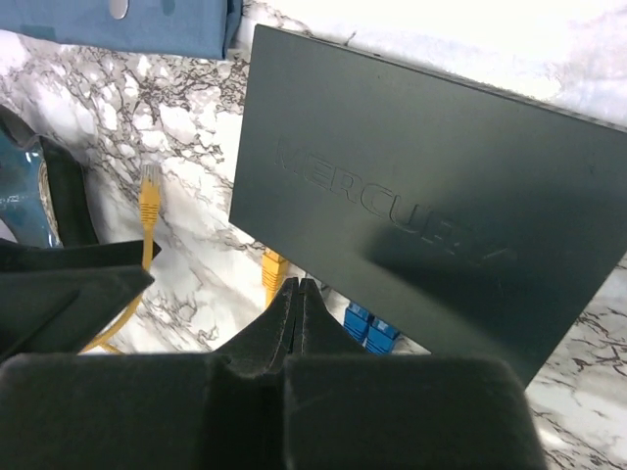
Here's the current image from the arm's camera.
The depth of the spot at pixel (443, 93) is 126 millimeters.
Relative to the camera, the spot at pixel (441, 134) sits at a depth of 130 millimeters.
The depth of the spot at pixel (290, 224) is 184 millimeters.
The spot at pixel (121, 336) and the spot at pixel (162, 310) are 113 millimeters apart.
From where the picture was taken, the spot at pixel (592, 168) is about 107 millimeters away.
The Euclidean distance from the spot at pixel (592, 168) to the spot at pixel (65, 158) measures 366 millimeters.
